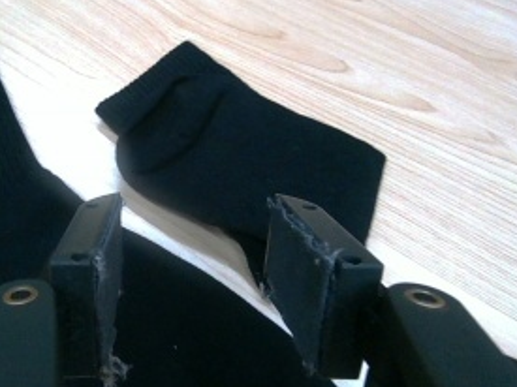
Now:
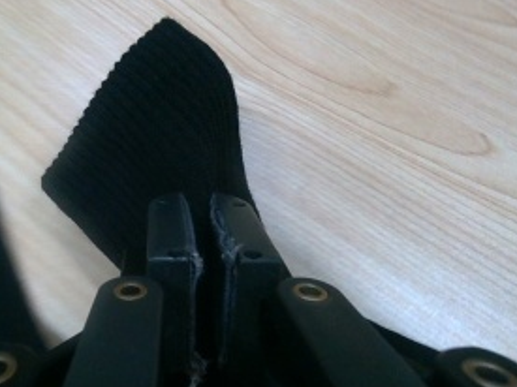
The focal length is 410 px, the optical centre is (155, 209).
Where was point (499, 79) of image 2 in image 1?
[349, 30]
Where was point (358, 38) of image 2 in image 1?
[258, 5]
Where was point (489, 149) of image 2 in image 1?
[346, 68]
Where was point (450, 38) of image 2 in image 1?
[318, 6]
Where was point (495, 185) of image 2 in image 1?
[351, 88]
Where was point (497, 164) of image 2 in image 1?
[352, 77]
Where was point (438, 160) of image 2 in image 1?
[315, 75]
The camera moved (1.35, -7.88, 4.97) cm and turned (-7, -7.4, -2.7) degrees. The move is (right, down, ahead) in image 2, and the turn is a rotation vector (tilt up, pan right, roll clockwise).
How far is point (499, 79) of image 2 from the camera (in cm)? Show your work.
Match in image 1: (349, 30)
Lens distortion: small
With the camera's turn undone = (349, 30) rotated by (7, 7.4, 2.7) degrees = (446, -38)
Disparity in y = -38 − 79 = -117 px
Pixels from centre = -38 − 209 = -247 px
Depth = (focal length × move down − pixels from centre × move ahead) / disparity = (410 × (-7.88) − (-247) × 4.97) / (-117) = (-3230.8 − (-1227.59)) / (-117) = -2003.21 / (-117) = 17.1 cm
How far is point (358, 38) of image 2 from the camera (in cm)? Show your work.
Match in image 1: (258, 5)
Lens distortion: small
With the camera's turn undone = (258, 5) rotated by (7, 7.4, 2.7) degrees = (339, -66)
Disparity in y = -66 − 38 = -104 px
Pixels from centre = -66 − 209 = -275 px
Depth = (focal length × move down − pixels from centre × move ahead) / disparity = (410 × (-7.88) − (-275) × 4.97) / (-104) = (-3230.8 − (-1366.75)) / (-104) = -1864.05 / (-104) = 17.9 cm
